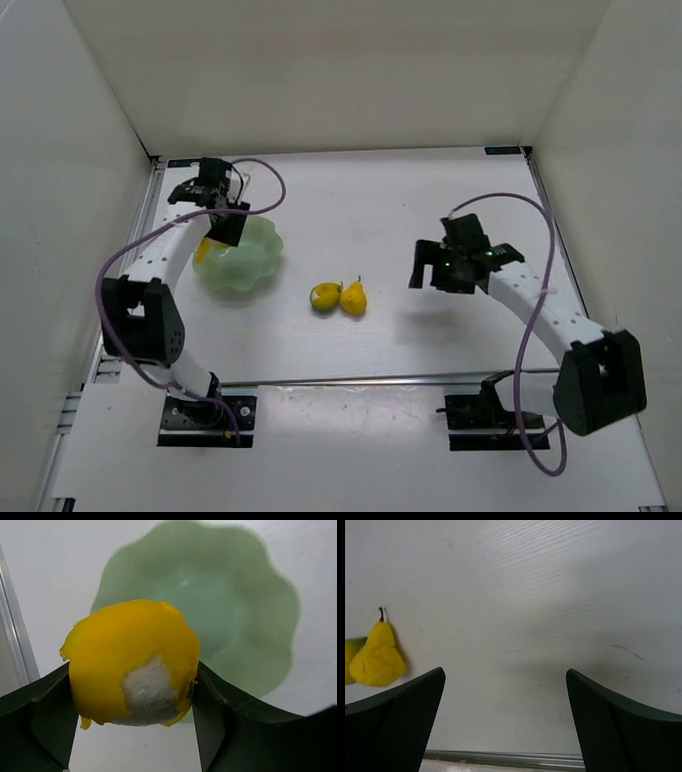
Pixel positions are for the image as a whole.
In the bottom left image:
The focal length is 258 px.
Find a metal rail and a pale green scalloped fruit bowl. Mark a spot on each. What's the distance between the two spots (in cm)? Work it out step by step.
Metal rail: pixel (3, 601), depth ~ 44.2 cm
Pale green scalloped fruit bowl: pixel (236, 607), depth ~ 31.4 cm
Difference across the image ~ 35.8 cm
Depth difference = 44.2 - 31.4 = 12.8 cm
Distance = sqrt(difference across the image**2 + depth difference**2) = sqrt(35.8**2 + 12.8**2) = 38.0 cm
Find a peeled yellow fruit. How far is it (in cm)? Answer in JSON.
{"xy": [131, 663], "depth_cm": 10.6}
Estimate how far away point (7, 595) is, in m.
0.436
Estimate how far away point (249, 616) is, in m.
0.307
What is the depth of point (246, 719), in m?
0.063
